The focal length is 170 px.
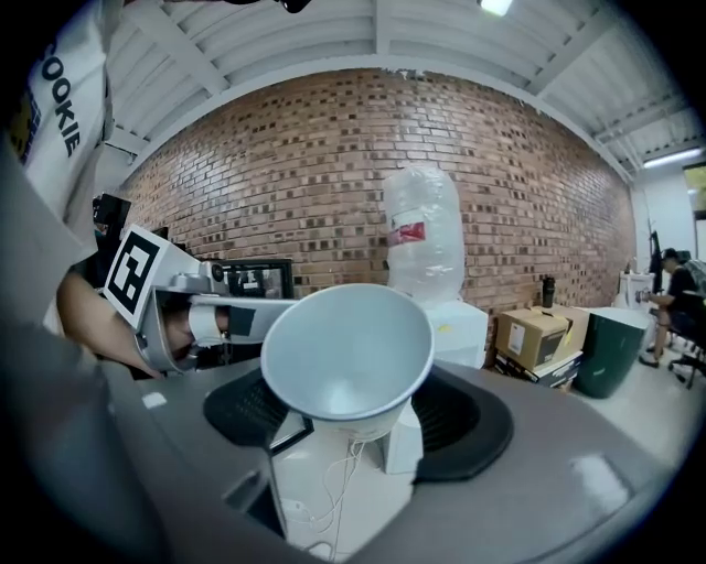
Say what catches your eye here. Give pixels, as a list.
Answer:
- white cup (349, 354)

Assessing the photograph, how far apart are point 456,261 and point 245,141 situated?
53.85 inches

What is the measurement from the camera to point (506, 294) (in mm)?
809

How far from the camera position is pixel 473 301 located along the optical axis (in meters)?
0.82

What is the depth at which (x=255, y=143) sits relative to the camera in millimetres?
794

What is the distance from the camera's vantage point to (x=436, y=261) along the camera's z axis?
445 millimetres

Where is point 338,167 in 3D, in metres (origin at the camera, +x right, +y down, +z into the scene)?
(-0.088, -0.587, 0.794)

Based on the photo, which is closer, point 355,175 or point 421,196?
point 421,196

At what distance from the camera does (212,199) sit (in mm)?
844

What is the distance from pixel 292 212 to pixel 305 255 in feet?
0.80

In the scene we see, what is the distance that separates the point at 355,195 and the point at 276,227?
18.03 inches

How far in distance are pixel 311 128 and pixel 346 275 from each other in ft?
2.96

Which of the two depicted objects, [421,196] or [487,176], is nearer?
[421,196]

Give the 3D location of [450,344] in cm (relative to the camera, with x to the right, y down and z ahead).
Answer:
(27.7, 19.2, 42.6)

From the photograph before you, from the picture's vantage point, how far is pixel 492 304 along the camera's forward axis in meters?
0.82

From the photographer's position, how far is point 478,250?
799 millimetres

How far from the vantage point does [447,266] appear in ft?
1.45
